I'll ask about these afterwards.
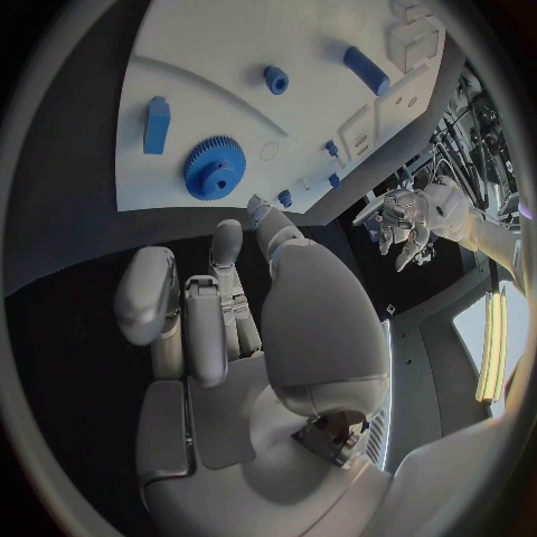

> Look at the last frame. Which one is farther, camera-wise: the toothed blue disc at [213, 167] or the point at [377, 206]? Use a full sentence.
Comparing the point at [377, 206] and the toothed blue disc at [213, 167], the more distant object is the point at [377, 206].
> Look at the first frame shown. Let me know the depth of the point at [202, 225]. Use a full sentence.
From where the picture was taken, the point at [202, 225] is about 21.2 cm away.
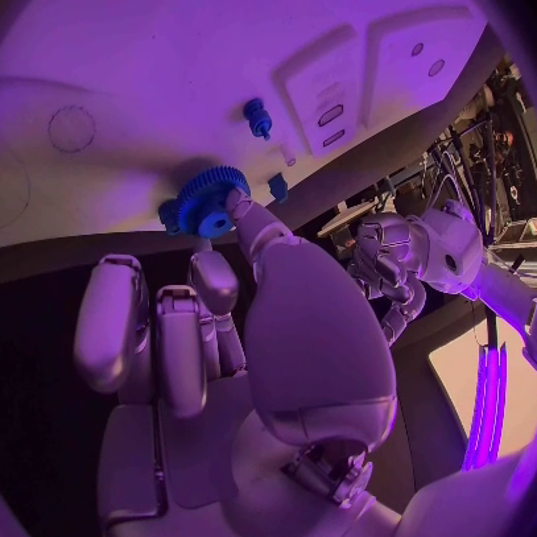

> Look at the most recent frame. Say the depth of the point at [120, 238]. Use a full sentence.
The camera is separated from the point at [120, 238] by 15.6 cm.
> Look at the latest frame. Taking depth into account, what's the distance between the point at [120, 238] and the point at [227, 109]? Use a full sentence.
The Euclidean distance from the point at [120, 238] to the point at [227, 109] measures 16.6 cm.
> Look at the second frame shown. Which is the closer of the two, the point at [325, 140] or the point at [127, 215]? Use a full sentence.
Of the point at [325, 140] and the point at [127, 215], the lower depth value goes to the point at [127, 215].
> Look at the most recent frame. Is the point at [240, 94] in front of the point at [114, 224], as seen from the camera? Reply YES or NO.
YES
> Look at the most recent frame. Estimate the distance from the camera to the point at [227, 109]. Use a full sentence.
The point at [227, 109] has a depth from the camera of 8.9 cm.
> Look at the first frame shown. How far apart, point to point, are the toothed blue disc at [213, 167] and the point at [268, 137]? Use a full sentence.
The Euclidean distance from the toothed blue disc at [213, 167] to the point at [268, 137] measures 6.6 cm.
